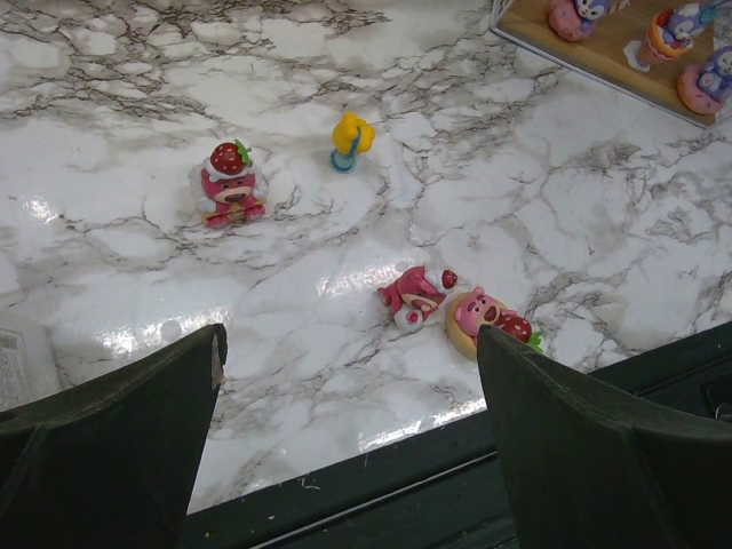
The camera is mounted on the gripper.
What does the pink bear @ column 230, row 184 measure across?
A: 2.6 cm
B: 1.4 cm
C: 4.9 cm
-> C
